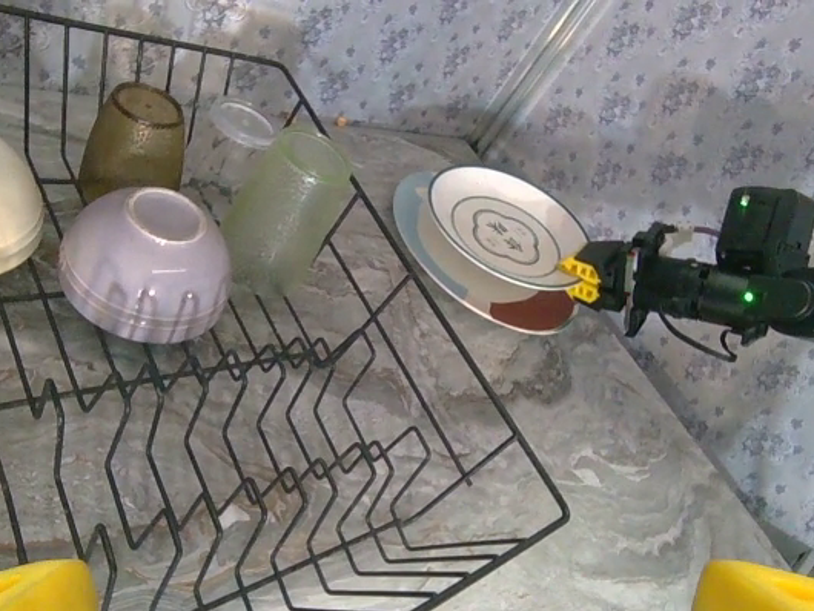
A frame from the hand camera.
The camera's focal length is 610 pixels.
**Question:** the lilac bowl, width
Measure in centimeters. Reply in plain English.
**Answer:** The lilac bowl has a width of 10.6 cm.

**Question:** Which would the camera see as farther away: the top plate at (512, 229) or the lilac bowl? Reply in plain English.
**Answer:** Of the two, the top plate at (512, 229) and the lilac bowl, the farther is the top plate.

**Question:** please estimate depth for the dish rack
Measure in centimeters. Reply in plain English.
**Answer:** From the viewpoint of this photo, the dish rack is 41.1 cm away.

